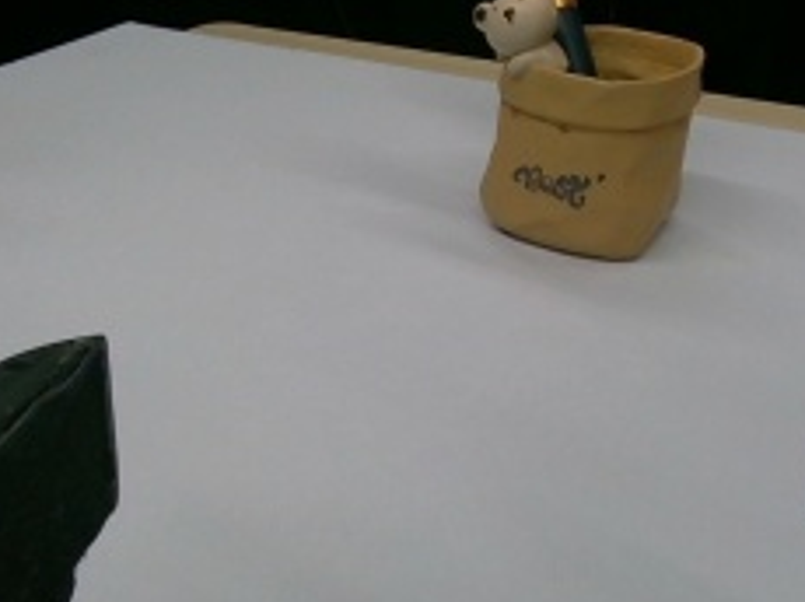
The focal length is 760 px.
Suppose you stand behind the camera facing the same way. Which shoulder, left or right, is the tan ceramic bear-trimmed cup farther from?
Left
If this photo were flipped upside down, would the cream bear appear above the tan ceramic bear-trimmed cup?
No
